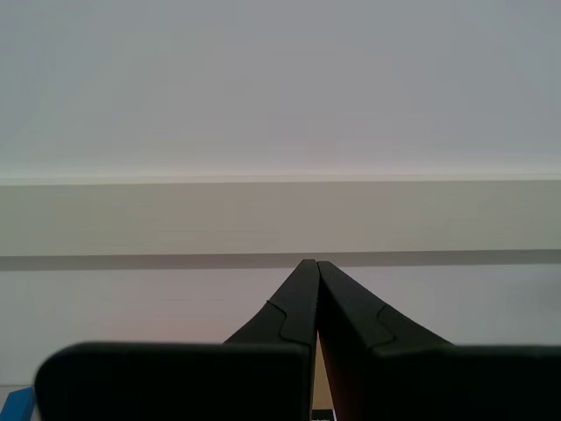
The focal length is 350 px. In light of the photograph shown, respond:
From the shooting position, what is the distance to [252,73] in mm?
356

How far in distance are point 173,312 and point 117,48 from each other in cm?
27.6

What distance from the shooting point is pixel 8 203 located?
0.37 m

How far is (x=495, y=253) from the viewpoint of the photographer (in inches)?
14.03

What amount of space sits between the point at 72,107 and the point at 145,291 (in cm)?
20.9

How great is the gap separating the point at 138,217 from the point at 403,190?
0.29m

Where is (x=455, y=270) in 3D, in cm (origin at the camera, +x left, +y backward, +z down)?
(-18.0, -35.5, 6.2)

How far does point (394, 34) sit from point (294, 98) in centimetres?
11.9

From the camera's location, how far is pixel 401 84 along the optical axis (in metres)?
0.37

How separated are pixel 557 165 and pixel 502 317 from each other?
0.589 ft

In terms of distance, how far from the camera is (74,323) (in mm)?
367

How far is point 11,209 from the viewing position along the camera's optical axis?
1.206ft

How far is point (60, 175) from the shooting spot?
37.8cm

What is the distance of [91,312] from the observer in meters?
0.37

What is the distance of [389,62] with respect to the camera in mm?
360

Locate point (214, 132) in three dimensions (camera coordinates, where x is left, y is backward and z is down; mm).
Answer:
(72, -375, -85)

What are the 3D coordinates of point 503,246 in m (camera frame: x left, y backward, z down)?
(-0.230, -0.355, 0.037)

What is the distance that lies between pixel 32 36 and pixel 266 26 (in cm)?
22.9
